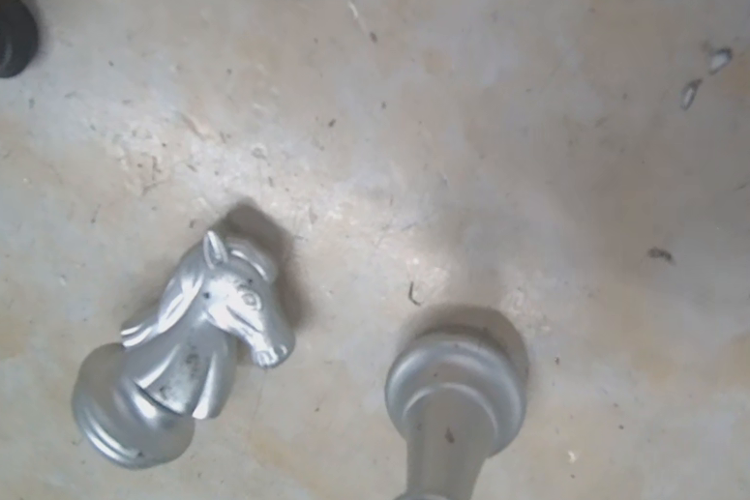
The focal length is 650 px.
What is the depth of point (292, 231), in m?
0.14
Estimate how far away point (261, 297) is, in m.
0.14
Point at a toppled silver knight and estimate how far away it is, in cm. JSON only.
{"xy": [191, 345], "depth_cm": 13.7}
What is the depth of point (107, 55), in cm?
13.3
